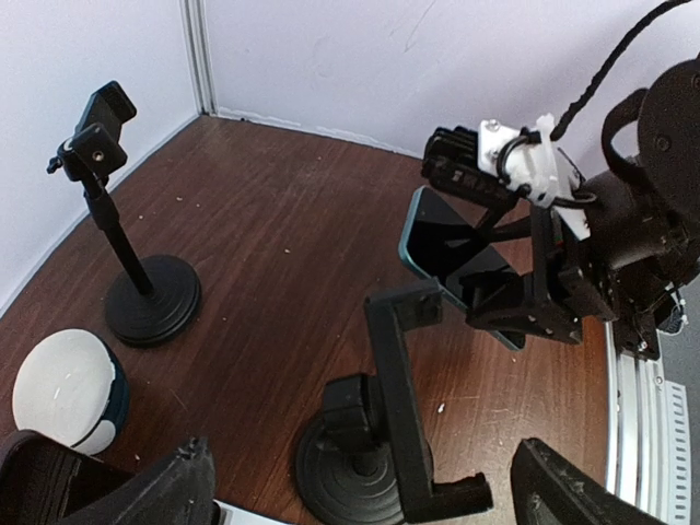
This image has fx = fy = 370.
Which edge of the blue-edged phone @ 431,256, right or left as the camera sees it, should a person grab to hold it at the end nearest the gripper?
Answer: left
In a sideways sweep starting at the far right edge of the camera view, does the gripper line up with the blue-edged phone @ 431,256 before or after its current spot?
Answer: before
